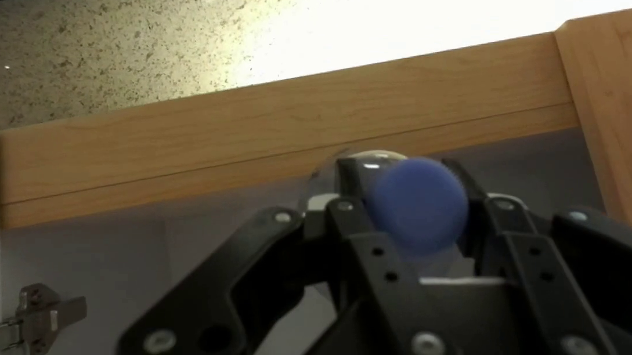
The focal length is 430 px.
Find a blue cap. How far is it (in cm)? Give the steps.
Position in the image: (418, 205)
Edges: (383, 172), (460, 236)
Size in pixels = √((460 - 383)² + (236 - 172)²) = 100 px
Real size ≈ 3.1 cm
Distance = focal length × real size / size in pixels = 430 × 3.1 / 100 = 13.3 cm
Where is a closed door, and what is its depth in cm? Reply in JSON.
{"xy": [629, 111], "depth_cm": 25.5}
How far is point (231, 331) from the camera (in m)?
0.082
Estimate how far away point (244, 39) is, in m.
0.588
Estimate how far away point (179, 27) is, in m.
0.589
